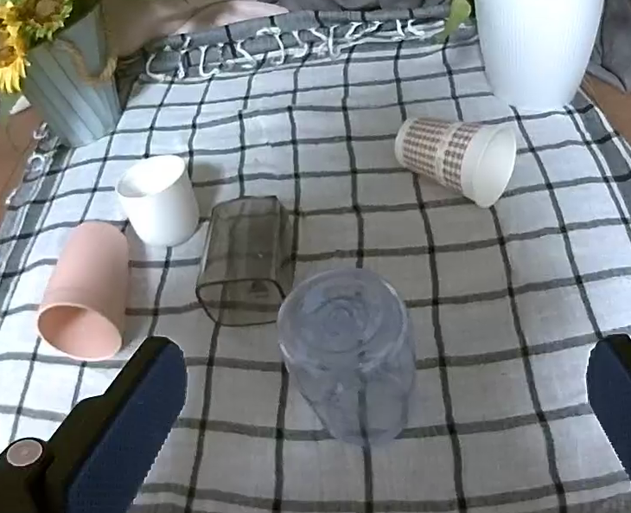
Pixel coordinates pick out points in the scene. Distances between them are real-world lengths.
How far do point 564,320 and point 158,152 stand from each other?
463 mm

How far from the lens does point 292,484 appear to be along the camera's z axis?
0.332m

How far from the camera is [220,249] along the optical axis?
0.422 m

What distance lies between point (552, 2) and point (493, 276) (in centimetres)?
25.9

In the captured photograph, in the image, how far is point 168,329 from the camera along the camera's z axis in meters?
0.433

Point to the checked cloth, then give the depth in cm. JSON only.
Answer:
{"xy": [514, 289], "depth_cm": 39.3}

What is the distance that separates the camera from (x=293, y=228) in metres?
0.479

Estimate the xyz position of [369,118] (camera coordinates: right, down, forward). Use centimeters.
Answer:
(5.8, -15.0, 56.3)

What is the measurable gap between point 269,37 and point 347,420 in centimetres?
52.9

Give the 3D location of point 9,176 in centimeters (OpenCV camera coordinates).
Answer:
(-42.4, -9.5, 63.9)

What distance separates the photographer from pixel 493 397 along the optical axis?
0.344 metres

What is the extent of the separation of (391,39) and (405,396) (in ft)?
1.646

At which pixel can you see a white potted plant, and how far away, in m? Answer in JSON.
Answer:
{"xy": [538, 3], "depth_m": 0.417}

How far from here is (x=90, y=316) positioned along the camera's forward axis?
41.8 centimetres

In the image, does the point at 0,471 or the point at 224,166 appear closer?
the point at 0,471

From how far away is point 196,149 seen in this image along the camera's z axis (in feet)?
1.908

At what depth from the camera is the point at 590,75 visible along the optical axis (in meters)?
0.555

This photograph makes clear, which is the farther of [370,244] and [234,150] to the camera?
[234,150]

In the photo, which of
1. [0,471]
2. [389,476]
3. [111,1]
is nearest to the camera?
[0,471]

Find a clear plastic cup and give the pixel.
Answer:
(347, 349)
